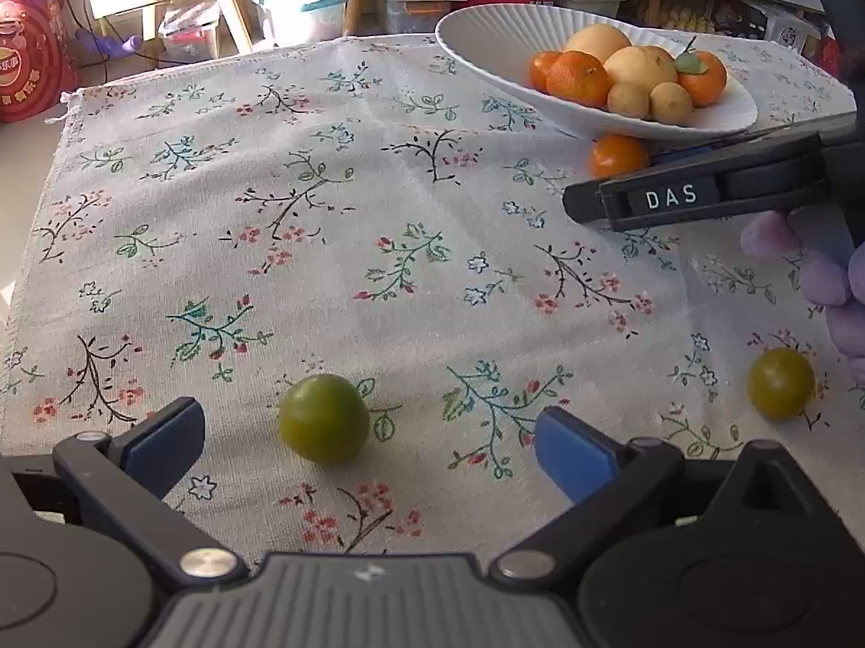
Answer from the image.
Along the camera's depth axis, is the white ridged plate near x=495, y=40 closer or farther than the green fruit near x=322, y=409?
Farther.
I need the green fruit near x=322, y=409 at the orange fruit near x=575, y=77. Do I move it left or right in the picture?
Right.
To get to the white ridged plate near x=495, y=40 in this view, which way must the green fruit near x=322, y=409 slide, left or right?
Right.
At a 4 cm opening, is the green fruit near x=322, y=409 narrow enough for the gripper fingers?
Yes.
